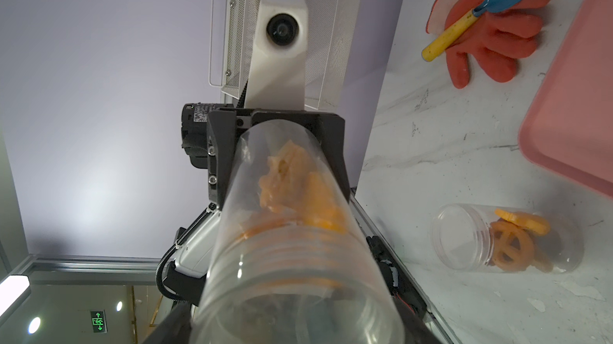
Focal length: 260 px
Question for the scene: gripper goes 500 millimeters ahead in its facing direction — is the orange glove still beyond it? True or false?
False

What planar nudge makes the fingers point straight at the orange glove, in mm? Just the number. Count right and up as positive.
(280, 73)

